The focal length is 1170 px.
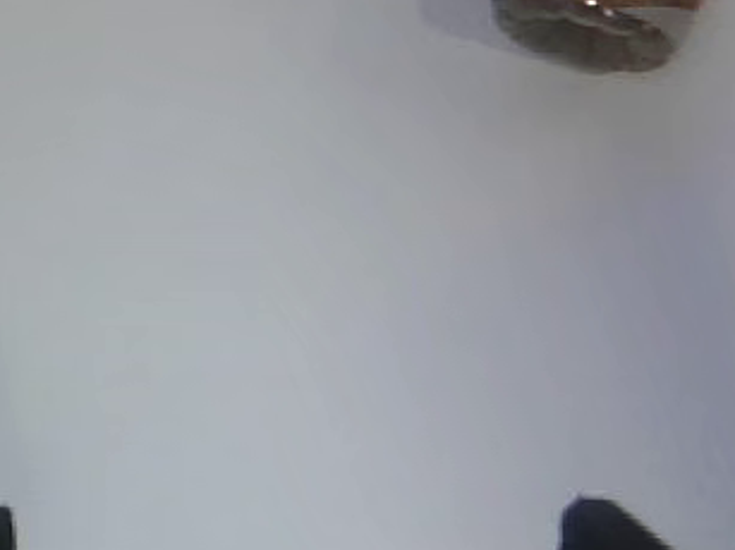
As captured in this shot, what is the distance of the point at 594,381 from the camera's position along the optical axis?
0.38 metres

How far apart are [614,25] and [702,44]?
0.200 ft

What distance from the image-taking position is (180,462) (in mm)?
390

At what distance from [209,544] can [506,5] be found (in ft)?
0.64

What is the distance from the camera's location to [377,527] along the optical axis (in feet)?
1.26

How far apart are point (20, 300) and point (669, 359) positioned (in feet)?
0.70

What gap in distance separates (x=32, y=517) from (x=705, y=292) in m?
0.23

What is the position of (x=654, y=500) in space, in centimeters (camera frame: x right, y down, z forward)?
(8.9, 7.1, 37.9)

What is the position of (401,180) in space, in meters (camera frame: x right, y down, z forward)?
(0.011, -0.031, 0.388)

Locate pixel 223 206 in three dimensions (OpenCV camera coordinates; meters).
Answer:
(-0.048, -0.023, 0.392)

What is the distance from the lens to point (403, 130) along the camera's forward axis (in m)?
0.39

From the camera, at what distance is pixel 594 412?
1.249 feet

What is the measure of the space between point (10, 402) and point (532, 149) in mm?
194

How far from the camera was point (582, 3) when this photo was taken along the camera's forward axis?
33.1 cm

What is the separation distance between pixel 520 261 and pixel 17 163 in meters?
0.17

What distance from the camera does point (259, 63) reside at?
393 millimetres

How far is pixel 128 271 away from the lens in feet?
1.29

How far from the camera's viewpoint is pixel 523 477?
1.253 ft
